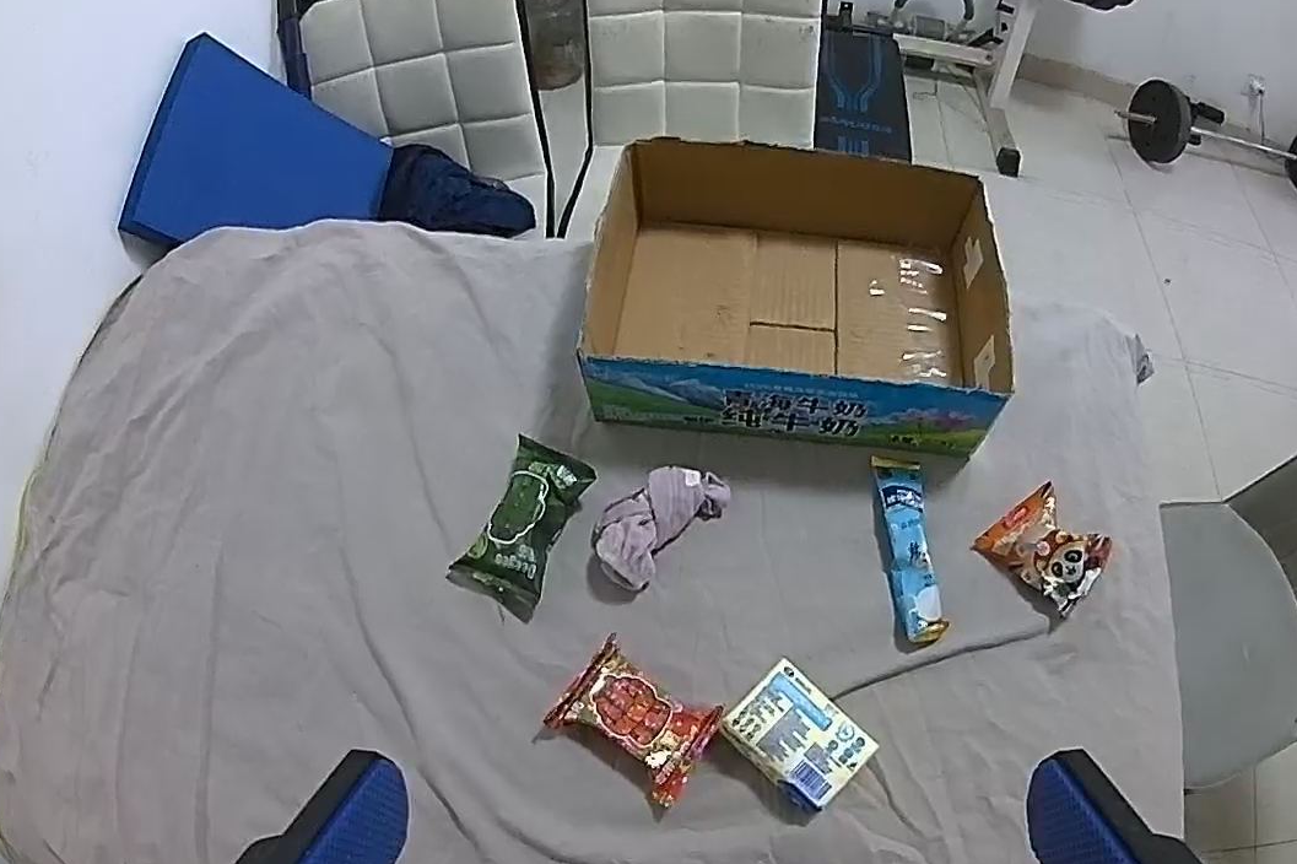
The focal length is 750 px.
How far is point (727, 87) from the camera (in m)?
1.084
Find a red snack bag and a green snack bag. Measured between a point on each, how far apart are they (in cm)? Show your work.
Red snack bag: pixel (611, 694), depth: about 50.8 cm
Green snack bag: pixel (542, 489), depth: about 55.1 cm
Difference in the image plane: about 15.5 cm
Depth difference = 55.1 - 50.8 = 4.3 cm
Straight-line distance = sqrt(difference in the image plane^2 + depth difference^2) = sqrt(15.5^2 + 4.3^2) = 16.1 cm
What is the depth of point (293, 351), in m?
0.628
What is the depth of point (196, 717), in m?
0.490
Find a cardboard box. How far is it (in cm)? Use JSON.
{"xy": [803, 295], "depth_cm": 66.3}
